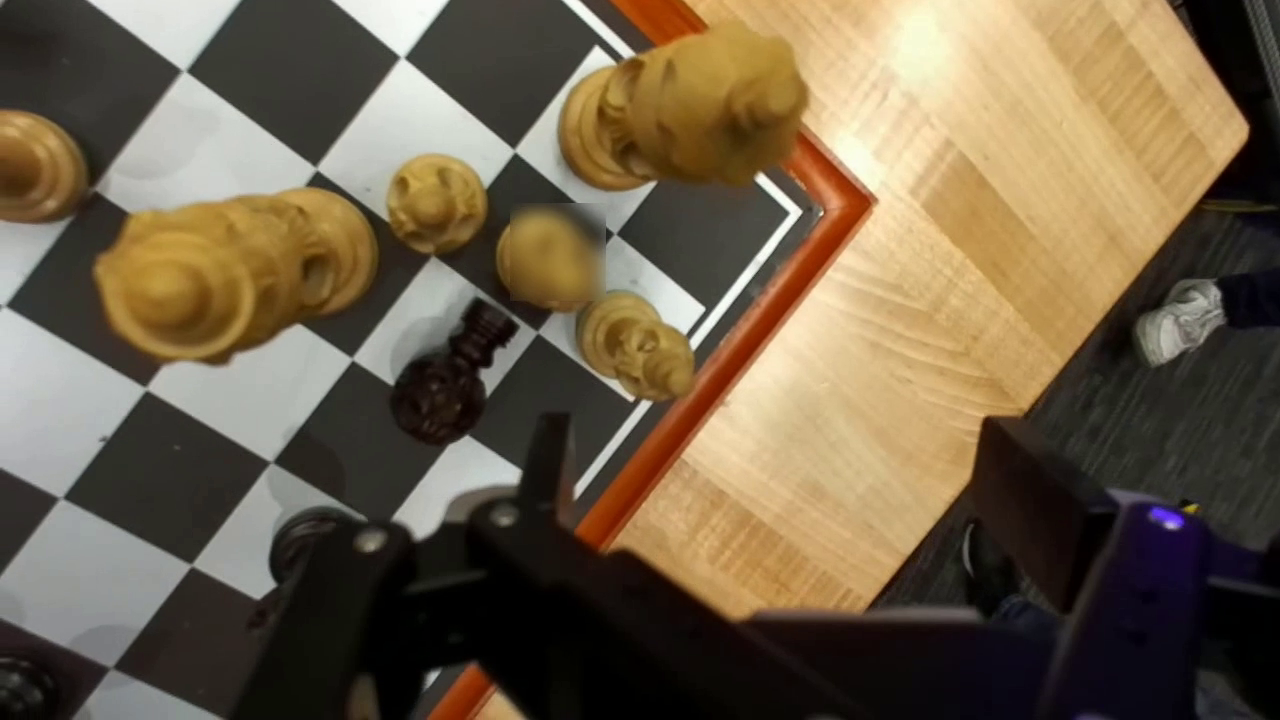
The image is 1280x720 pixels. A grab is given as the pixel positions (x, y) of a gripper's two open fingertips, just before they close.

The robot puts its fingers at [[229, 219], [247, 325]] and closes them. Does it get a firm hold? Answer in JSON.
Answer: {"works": false, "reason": "too_narrow"}

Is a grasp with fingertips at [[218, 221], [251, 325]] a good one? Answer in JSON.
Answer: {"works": false, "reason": "too_narrow"}

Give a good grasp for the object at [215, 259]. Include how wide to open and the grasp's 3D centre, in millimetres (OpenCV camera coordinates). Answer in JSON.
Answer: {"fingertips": [[168, 145], [285, 390]], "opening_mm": 49, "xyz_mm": [-78, -17, 139]}

